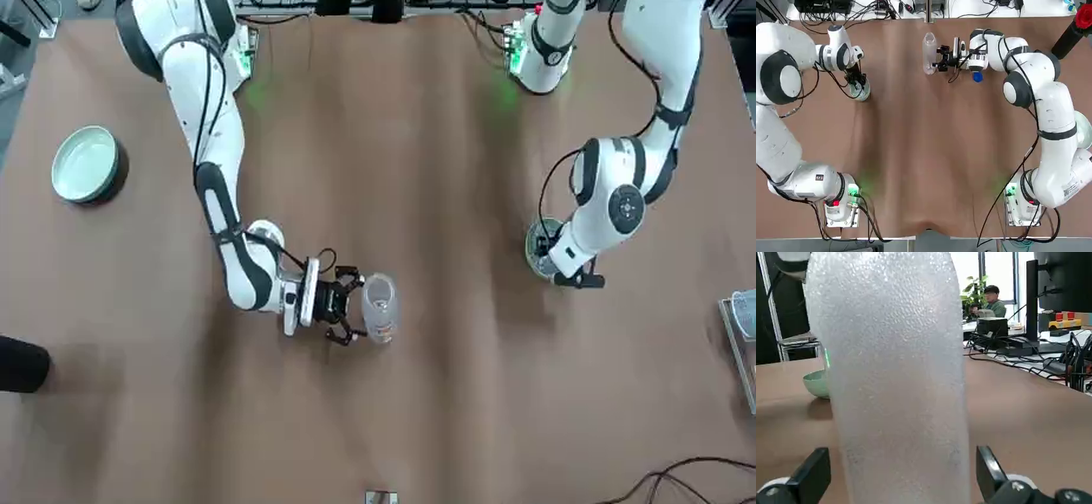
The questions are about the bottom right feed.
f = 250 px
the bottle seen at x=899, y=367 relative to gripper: Left 0.1 cm, up 5.5 cm, back 2.8 cm
